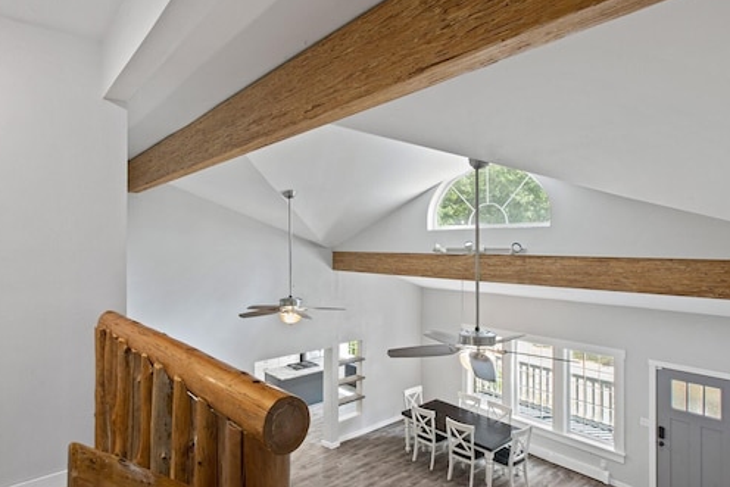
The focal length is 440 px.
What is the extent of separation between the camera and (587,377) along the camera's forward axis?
6.42 meters

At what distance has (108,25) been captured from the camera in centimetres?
224

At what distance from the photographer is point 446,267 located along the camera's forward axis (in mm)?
5495

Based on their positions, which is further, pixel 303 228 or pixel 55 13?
pixel 303 228

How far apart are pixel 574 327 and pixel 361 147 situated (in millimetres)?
4315

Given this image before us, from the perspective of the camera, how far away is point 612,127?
7.14 ft

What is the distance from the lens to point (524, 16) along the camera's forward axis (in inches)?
39.9

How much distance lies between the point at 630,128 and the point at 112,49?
8.37ft

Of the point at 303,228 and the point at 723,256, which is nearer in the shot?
the point at 723,256

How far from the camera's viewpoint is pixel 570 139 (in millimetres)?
2416

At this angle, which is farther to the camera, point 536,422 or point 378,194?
point 536,422

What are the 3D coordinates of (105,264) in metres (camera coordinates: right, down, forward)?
(-1.43, 0.12, 2.39)

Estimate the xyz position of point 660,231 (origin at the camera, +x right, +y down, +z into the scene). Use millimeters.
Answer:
(2565, -96, 3898)

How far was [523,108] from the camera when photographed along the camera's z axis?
2198 millimetres

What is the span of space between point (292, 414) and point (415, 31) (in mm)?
1084

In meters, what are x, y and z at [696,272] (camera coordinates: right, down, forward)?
(2.69, 0.24, 3.62)

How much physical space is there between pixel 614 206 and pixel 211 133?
3.72 meters

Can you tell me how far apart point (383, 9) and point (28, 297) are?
85.0 inches

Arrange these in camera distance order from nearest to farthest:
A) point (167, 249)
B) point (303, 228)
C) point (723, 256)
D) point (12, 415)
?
point (12, 415)
point (723, 256)
point (167, 249)
point (303, 228)

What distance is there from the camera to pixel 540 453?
682cm

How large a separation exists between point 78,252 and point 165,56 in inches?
46.9

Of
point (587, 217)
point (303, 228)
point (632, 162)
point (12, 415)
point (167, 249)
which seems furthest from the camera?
point (303, 228)

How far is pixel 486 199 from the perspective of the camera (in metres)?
5.79
